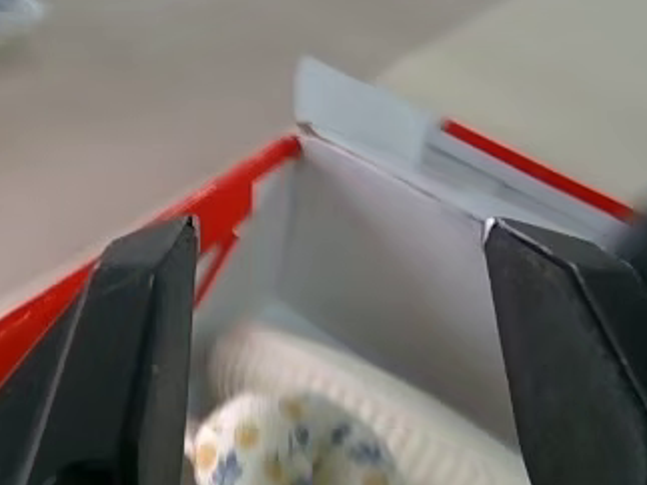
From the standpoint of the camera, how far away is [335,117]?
24.9 cm

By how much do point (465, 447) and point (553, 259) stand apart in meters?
0.137

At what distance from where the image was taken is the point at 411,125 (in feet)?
0.792

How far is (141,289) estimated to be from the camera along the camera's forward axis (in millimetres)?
75

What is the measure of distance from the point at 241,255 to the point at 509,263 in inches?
6.54

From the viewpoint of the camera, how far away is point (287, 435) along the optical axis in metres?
0.161

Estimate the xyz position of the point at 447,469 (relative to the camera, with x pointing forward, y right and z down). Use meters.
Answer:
(0.206, 0.031, 0.058)

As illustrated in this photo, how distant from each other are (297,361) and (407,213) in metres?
0.057

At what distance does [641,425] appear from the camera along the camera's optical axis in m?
0.065

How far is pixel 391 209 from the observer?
0.246m

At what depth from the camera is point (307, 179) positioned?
0.257m

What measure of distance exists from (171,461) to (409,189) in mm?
174

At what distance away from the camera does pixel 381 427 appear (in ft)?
0.702

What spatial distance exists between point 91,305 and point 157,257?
11 millimetres

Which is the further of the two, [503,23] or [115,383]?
[503,23]

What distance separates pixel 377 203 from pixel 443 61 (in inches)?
9.92

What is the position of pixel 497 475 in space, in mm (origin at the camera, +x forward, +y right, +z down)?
(206, 44, 59)

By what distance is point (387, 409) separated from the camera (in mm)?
218

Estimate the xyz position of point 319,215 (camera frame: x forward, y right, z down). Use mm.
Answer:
(261, -2, -9)
